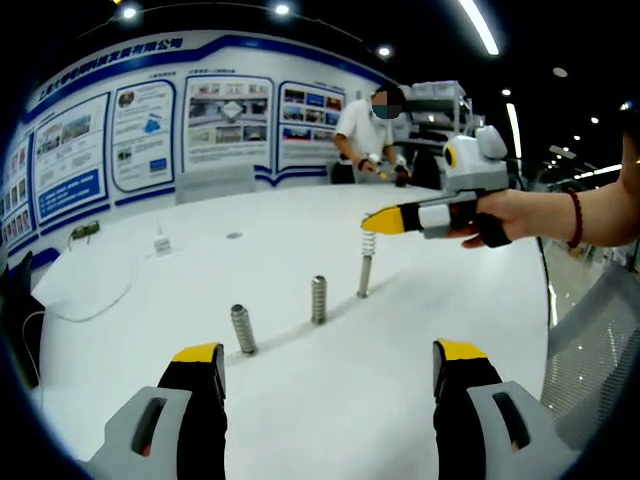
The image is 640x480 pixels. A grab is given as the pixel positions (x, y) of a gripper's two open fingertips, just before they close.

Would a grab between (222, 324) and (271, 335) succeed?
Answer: Yes

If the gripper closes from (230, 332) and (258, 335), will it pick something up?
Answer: Yes

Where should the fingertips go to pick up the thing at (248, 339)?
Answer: [[220, 329], [270, 335]]

